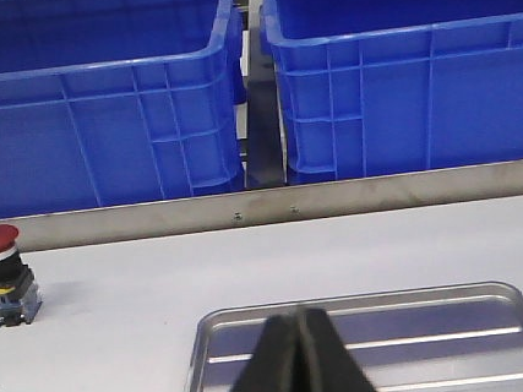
in my own camera frame should I move up or down so I'm pointing straight at the silver tray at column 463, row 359
=> Needs to go down.
Operator check: the silver tray left or right of TCP?
=> Right, that's it.
Depth reading at the silver tray? Roughly is fine.
=> The depth is 395 mm.
